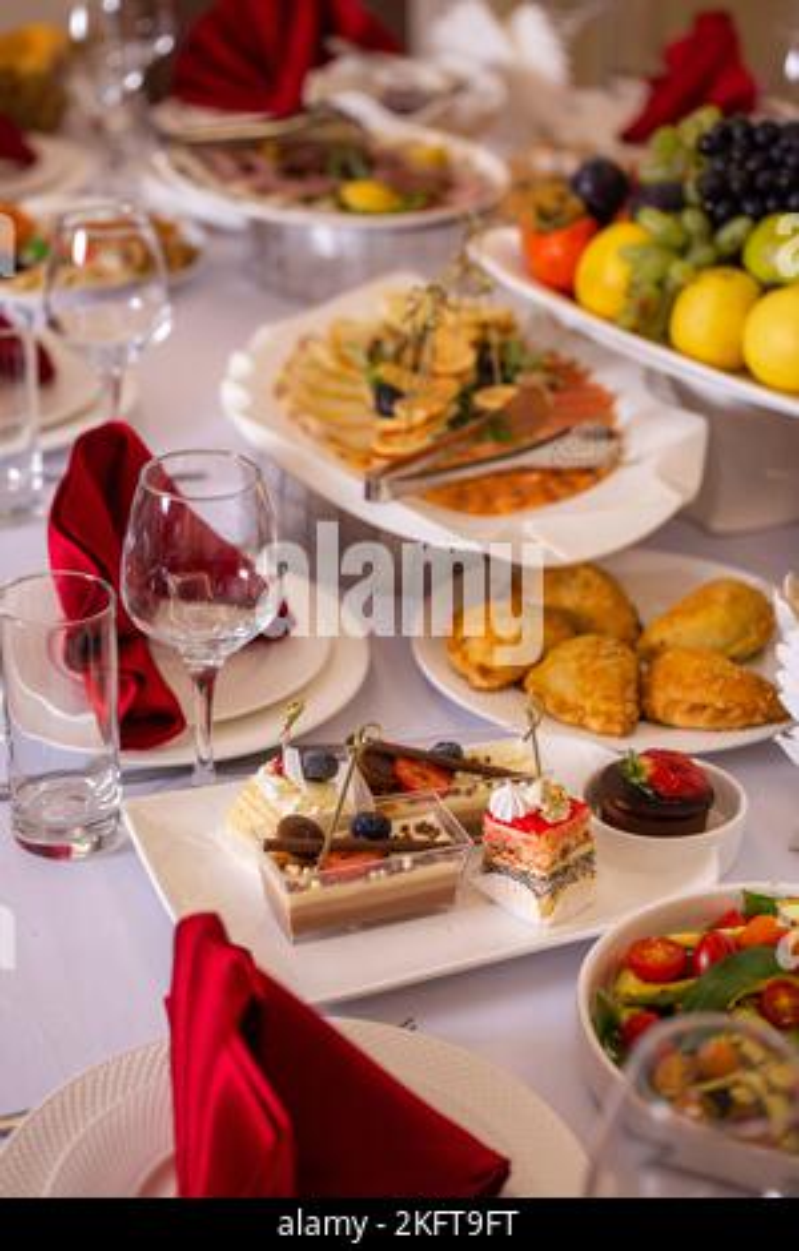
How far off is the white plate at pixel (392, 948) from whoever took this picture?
154.3cm or so.
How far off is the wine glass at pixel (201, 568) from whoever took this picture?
163.9cm or so.
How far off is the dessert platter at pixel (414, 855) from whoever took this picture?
155.0cm or so.
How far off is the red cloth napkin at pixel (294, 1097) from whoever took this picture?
131.3cm or so.
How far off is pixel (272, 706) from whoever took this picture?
177.4cm or so.
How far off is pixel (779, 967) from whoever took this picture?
146.6cm or so.
